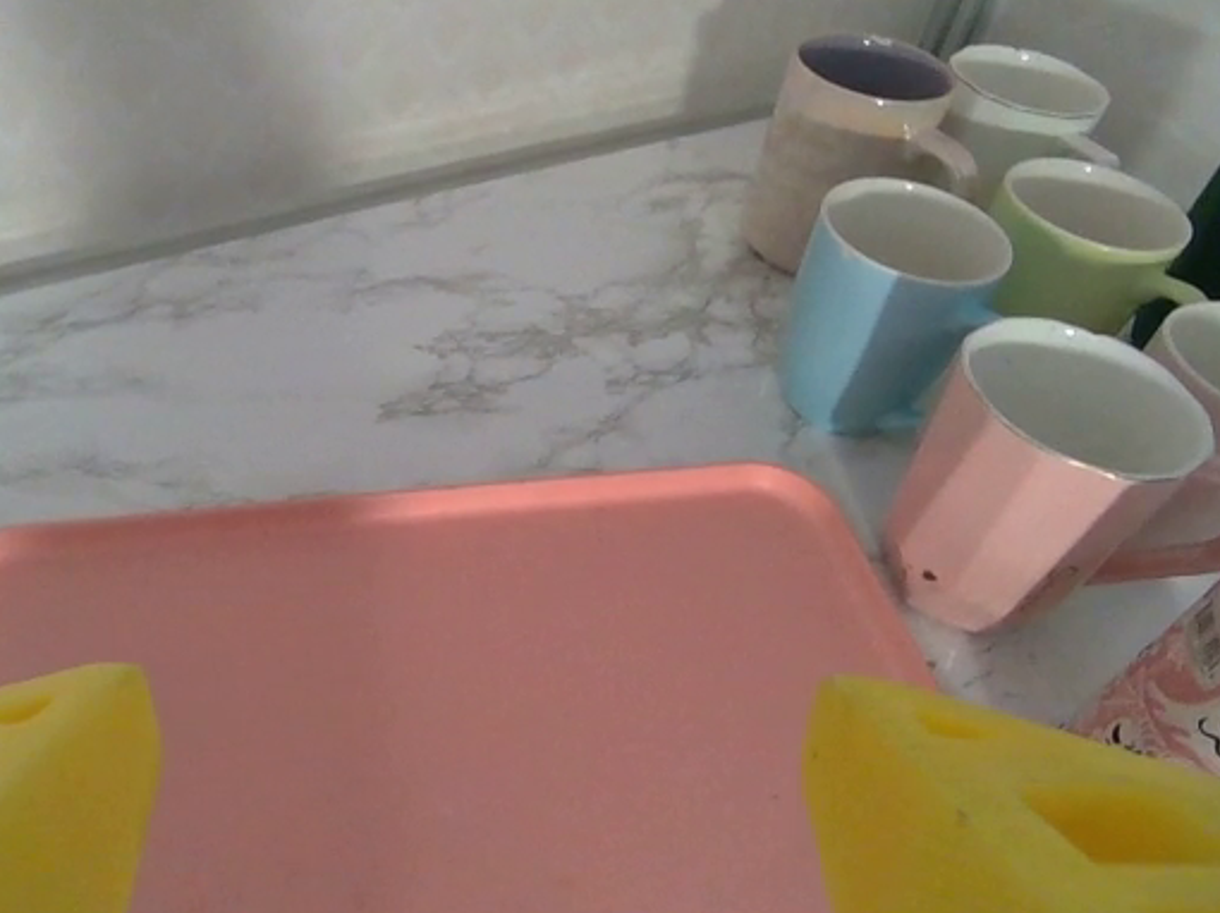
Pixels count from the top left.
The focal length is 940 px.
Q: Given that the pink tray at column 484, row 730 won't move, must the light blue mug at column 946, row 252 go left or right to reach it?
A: left
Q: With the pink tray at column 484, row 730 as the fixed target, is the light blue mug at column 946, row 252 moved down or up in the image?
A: down
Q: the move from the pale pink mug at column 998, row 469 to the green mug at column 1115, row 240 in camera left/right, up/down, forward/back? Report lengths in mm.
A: right by 134, up by 106, forward by 135
